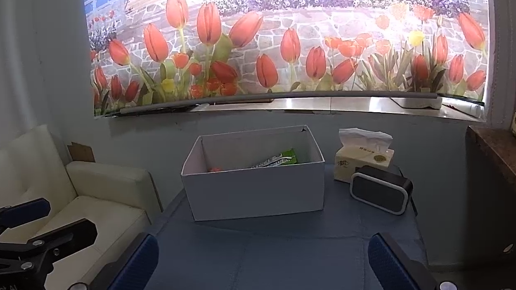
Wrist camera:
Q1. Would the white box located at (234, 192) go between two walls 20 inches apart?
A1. yes

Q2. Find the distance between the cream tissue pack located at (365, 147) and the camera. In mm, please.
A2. approximately 574 millimetres

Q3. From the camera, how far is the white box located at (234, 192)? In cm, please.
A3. approximately 50.0 centimetres

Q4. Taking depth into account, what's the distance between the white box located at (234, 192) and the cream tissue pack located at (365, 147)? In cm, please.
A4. approximately 32.5 centimetres

